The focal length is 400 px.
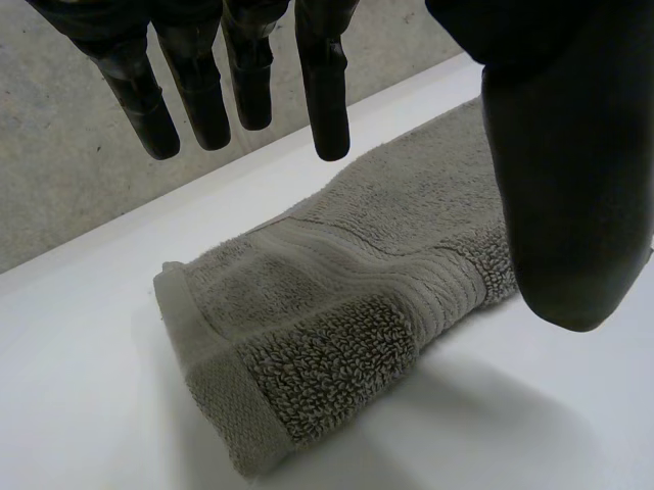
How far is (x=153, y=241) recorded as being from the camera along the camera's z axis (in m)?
0.40

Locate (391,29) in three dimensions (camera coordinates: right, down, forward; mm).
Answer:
(126, -433, 785)

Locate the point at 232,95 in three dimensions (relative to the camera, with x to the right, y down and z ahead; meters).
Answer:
(-0.158, -0.253, 0.661)

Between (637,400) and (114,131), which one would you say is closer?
(637,400)

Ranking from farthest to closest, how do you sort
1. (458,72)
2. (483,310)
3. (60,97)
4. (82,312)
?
(458,72) > (60,97) > (82,312) > (483,310)

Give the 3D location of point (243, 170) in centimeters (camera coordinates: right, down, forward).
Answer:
(-11.8, -10.9, 56.3)

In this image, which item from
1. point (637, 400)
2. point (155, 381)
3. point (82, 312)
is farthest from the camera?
point (82, 312)

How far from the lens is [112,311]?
0.28 m

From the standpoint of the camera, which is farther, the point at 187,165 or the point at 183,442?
the point at 187,165

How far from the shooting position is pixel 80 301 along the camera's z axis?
325mm

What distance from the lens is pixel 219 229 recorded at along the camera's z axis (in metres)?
0.36

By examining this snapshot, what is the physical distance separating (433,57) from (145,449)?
2.949ft

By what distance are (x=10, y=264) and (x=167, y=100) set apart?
326mm

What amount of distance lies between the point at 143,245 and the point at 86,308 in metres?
0.11

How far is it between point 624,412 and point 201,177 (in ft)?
2.11

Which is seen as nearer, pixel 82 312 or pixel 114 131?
pixel 82 312

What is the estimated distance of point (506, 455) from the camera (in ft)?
0.35

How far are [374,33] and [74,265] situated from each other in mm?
659

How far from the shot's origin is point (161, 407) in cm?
18.0

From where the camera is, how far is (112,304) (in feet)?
0.97

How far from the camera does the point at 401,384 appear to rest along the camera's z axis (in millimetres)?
138

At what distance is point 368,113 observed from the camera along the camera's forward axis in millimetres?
620

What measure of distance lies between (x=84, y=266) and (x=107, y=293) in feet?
0.41
